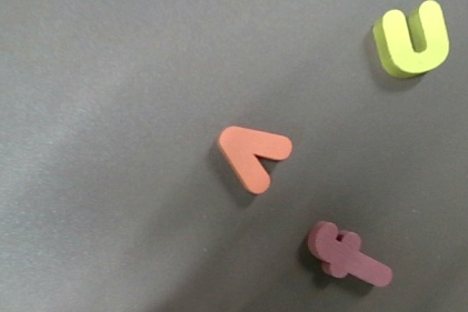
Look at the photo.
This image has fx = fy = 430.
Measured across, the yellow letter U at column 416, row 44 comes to 1.0 inches.
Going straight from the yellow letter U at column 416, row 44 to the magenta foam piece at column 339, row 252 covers 3.2 inches.
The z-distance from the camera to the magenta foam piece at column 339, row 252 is 6.0 inches.
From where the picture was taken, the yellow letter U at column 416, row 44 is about 6.2 inches away.
